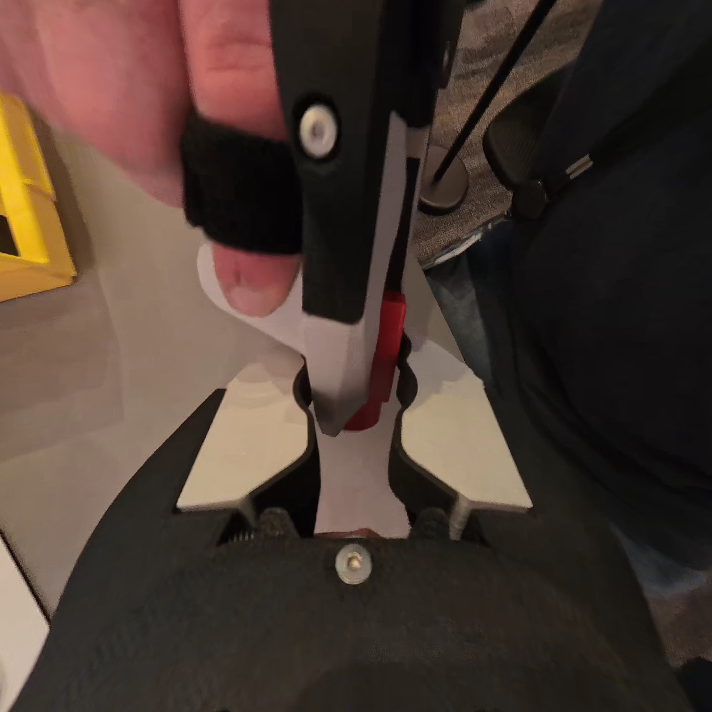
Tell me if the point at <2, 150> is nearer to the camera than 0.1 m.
no

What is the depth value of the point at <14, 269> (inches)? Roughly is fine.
8

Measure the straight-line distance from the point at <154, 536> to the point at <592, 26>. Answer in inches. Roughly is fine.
13

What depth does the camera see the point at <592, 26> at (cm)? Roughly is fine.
18

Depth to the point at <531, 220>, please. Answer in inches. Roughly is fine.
10

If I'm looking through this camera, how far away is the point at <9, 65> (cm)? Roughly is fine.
6

